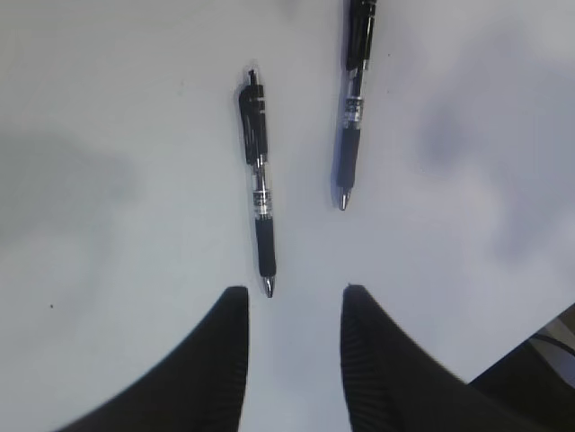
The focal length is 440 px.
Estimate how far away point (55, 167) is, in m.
0.275
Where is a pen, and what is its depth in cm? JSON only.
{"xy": [252, 103], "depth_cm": 27.4}
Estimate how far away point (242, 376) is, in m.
0.107
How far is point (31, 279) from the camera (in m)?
0.284
